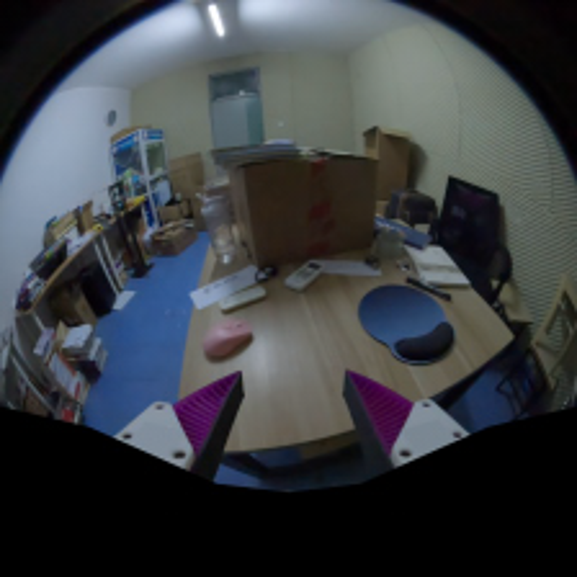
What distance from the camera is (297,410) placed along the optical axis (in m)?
0.320

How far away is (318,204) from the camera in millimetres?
600

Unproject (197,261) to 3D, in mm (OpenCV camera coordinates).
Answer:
(-1030, -297, 2375)

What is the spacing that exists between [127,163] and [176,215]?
4.069 feet

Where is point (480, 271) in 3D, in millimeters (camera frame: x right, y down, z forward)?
(1297, -110, 1097)

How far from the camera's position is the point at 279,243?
641mm

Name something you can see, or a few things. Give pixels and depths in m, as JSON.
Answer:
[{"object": "wooden table", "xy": [297, 349], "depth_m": 0.425}, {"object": "dark monitor", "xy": [472, 227], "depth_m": 1.088}, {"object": "pinkish mouse", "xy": [230, 341], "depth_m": 0.423}, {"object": "large cardboard box", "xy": [307, 204], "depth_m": 0.593}]

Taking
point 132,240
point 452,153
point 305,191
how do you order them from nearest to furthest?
1. point 305,191
2. point 452,153
3. point 132,240

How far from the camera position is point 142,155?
7.336 ft

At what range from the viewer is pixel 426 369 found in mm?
346

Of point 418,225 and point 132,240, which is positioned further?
point 132,240

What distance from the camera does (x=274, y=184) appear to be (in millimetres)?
536

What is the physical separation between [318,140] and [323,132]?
0.589ft

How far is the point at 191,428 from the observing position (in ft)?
0.272

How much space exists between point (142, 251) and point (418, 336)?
119.64 inches

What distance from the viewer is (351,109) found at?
287.6 cm

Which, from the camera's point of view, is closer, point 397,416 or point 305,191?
point 397,416

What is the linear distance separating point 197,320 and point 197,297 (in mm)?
97
